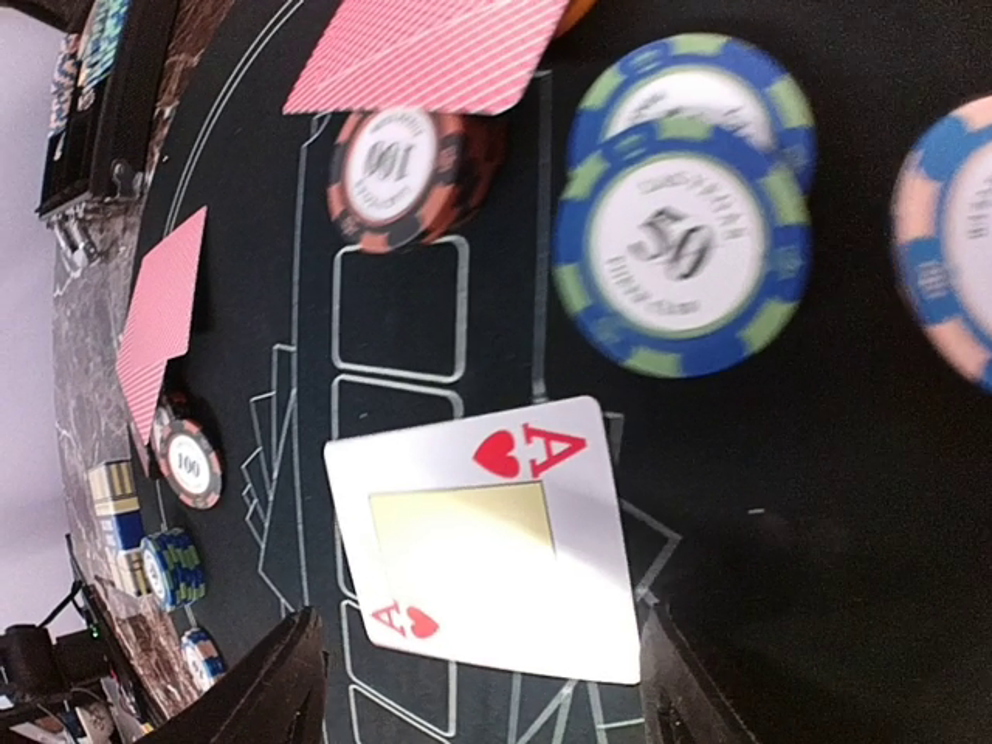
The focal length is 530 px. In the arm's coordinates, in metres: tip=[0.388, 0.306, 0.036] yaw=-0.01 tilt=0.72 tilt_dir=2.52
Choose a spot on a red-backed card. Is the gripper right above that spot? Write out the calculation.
Red-backed card: pixel (436, 55)
Going straight down, the gripper lands at: (539, 601)
Error right in the image ≈ -0.013 m
Error up in the image ≈ 0.118 m
Image right, in the arm's axes = (cos(yaw), sin(yaw)) = (cos(-0.01), sin(-0.01)) = (1.000, -0.010)
Image up, in the arm's axes = (-sin(yaw), cos(yaw)) = (0.010, 1.000)
Move = error right * image right + error up * image up = -0.013 * (1.000, -0.010) + 0.118 * (0.010, 1.000) = (-0.012, 0.118) m
Target = tip + move = (0.388, 0.306) + (-0.012, 0.118) = (0.376, 0.424) m
Distance to move = sqrt((-0.012)^2 + 0.118^2) = 0.119 m
Lined up (within 0.02 m)? 0.119 >= 0.02, so no
